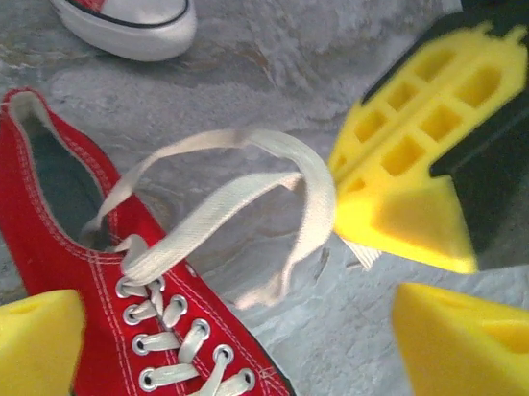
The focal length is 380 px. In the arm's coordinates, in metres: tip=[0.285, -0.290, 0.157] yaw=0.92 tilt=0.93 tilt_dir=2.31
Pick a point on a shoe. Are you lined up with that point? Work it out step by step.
Shoe: pixel (162, 336)
Going straight down, the gripper lands at: (184, 330)
Gap right in the image ≈ -0.010 m
Gap up in the image ≈ -0.002 m
Image right, in the arm's axes = (cos(yaw), sin(yaw)) = (cos(0.92), sin(0.92)) = (0.606, 0.796)
Image up, in the arm's axes = (-sin(yaw), cos(yaw)) = (-0.796, 0.606)
Move = gap right × image right + gap up × image up = -0.010 × (0.606, 0.796) + (-0.002) × (-0.796, 0.606) = (-0.004, -0.009) m
Target = tip + move = (0.285, -0.290) + (-0.004, -0.009) = (0.281, -0.299) m
Distance to move = √((-0.004)² + (-0.009)²) = 0.010 m
Lined up (within 0.02 m)? 0.010 < 0.02, so yes
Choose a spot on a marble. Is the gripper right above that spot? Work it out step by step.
Marble: pixel (305, 16)
Going straight down, the gripper lands at: (184, 330)
Gap right in the image ≈ 0.101 m
Gap up in the image ≈ 0.270 m
Image right, in the arm's axes = (cos(yaw), sin(yaw)) = (cos(0.92), sin(0.92)) = (0.606, 0.796)
Image up, in the arm's axes = (-sin(yaw), cos(yaw)) = (-0.796, 0.606)
Move = gap right × image right + gap up × image up = 0.101 × (0.606, 0.796) + 0.270 × (-0.796, 0.606) = (-0.154, 0.244) m
Target = tip + move = (0.285, -0.290) + (-0.154, 0.244) = (0.131, -0.046) m
Distance to move = √((-0.154)² + 0.244²) = 0.289 m
Lined up (within 0.02 m)? 0.289 ≥ 0.02, so no
